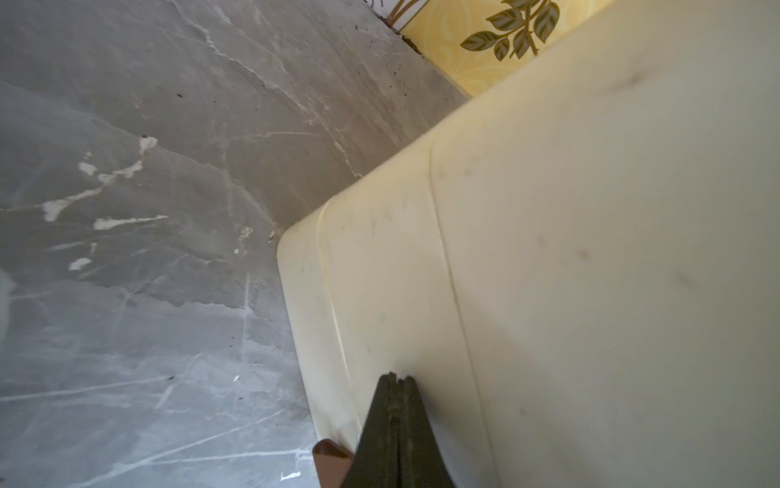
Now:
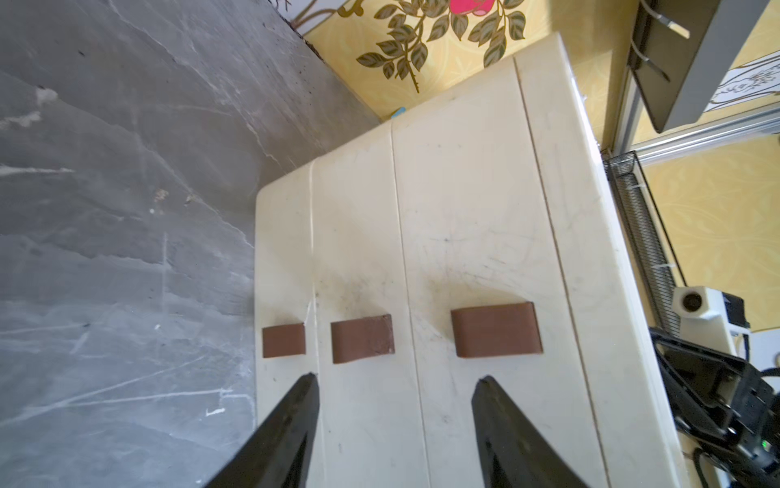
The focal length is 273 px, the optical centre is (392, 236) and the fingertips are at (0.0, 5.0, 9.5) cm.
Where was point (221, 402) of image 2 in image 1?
[297, 465]
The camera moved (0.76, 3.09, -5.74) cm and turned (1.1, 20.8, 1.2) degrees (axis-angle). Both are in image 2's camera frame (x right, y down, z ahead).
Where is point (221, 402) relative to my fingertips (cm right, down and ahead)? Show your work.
Same point in image 1: (297, 465)
Lens distortion: small
Corrected for the turn = (297, 465) rotated by (-1.1, -20.8, -1.2) degrees = (166, 532)
Disparity in y = 532 − 402 = 130 px
Pixels from centre = 532 − 236 = 296 px
Depth = (focal length × move down − pixels from centre × move ahead) ÷ disparity = (273 × 3.09 − 296 × (-5.74)) ÷ 130 = (843.57 − (-1699.04)) ÷ 130 = 2542.61 ÷ 130 = 19.6 cm
Right of the camera ≈ -12.4 cm
Down from the camera ≈ 11.3 cm
From the fingertips = (right, down, depth) − fingertips = (-12.4, 11.3, 19.6) − (0.0, 5.0, 9.5) = (-12.4, 6.3, 10.1) cm
Would the fingertips close on that exact spot? no
